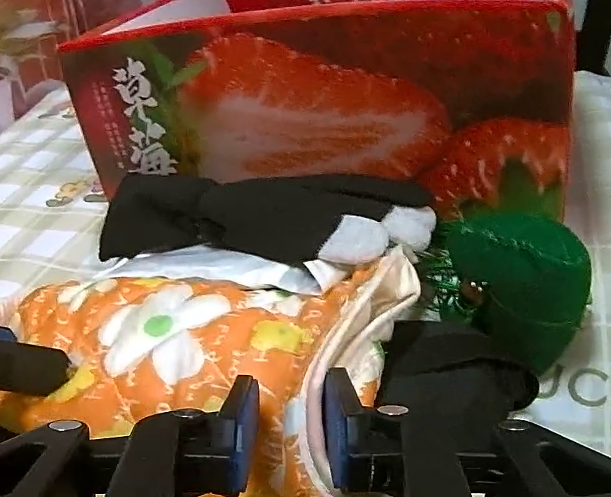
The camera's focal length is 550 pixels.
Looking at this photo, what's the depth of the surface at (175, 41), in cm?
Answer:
29 centimeters
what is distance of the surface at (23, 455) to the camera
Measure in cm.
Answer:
8 centimeters
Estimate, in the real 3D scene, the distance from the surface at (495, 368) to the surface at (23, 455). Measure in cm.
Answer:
14 centimeters
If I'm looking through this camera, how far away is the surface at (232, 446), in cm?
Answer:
9 centimeters
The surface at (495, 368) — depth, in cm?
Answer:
17 centimeters
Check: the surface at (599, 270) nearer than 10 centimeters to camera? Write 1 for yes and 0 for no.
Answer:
0
